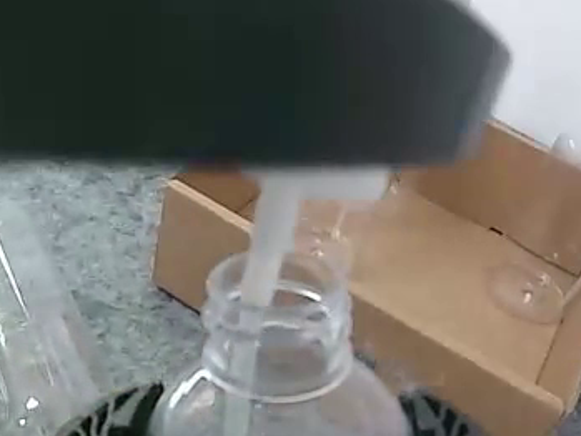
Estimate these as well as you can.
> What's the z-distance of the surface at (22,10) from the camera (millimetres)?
Roughly 51mm from the viewpoint.
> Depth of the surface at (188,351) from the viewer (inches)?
Roughly 11.0in.
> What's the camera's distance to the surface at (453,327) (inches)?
Depth: 12.7in.
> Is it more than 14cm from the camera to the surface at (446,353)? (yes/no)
yes
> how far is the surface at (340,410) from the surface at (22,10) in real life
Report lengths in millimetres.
Somewhere around 69mm.
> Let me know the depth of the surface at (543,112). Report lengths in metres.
Around 0.474m.
